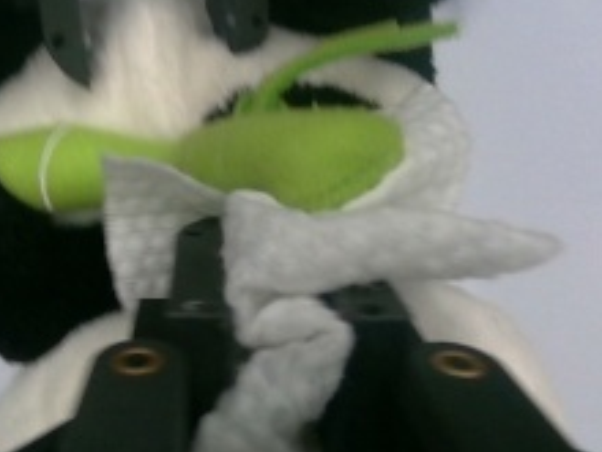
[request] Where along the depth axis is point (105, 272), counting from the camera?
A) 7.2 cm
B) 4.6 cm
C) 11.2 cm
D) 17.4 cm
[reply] C) 11.2 cm
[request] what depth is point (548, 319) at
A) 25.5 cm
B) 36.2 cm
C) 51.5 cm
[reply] A) 25.5 cm
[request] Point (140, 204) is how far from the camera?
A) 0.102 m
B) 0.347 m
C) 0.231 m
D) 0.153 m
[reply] A) 0.102 m
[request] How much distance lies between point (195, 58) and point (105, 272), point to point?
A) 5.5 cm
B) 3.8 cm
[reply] A) 5.5 cm
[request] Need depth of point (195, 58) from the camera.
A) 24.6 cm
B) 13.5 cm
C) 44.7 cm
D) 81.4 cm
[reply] B) 13.5 cm
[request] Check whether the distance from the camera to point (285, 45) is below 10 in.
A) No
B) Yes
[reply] B) Yes
